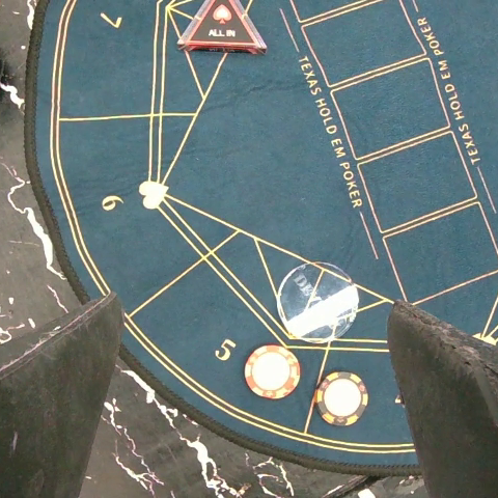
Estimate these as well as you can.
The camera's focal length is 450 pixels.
Projected onto the approach axis, the distance from the fingertips to the red triangular marker near <222, 31> comes to 28.3 cm.
With the gripper as reference, the red triangular marker near <222, 31> sits to the left.
